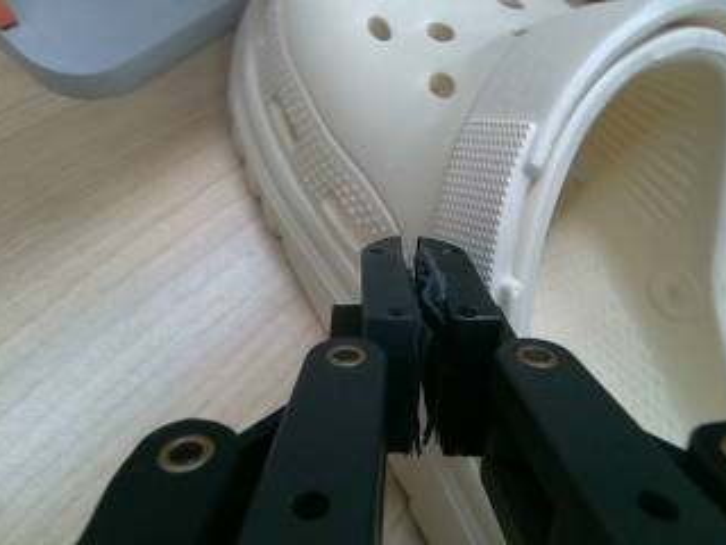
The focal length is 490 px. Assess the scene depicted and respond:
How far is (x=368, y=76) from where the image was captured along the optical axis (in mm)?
136

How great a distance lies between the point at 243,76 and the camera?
164 mm

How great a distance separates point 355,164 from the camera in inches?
5.09

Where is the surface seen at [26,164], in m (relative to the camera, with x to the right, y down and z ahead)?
(-0.108, -0.035, 0.157)

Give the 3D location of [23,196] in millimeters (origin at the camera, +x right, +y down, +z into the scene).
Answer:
(-106, -24, 153)

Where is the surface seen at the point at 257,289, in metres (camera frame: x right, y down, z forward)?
(-0.035, 0.006, 0.162)

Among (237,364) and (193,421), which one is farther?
(237,364)

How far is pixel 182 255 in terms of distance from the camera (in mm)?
159

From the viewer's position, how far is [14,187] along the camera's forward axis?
15.3 centimetres

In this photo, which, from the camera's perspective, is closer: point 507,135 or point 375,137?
point 507,135

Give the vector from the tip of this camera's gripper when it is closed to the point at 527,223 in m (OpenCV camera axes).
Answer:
(0.024, -0.012, -0.013)

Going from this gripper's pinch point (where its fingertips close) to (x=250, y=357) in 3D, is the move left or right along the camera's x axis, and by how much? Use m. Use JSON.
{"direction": "left", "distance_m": 0.044}

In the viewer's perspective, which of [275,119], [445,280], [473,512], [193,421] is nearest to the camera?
[193,421]

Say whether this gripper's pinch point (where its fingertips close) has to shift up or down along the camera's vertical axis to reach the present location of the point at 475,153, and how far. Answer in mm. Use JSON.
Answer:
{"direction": "up", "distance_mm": 28}

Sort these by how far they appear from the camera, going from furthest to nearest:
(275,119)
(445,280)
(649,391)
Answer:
(649,391) → (275,119) → (445,280)

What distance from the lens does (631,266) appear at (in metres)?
0.181

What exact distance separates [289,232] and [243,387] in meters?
0.050

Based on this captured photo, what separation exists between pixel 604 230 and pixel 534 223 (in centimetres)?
10.4

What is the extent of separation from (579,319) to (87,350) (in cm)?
16.7

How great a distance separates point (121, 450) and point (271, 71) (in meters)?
0.121

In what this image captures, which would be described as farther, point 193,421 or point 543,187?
point 543,187

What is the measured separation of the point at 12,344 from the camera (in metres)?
0.138

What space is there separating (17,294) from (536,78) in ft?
0.495

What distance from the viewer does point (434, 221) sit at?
121 mm

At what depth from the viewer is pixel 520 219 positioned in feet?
0.324

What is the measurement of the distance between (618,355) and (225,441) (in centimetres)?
16.3

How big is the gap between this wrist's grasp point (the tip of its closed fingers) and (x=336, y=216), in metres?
0.037
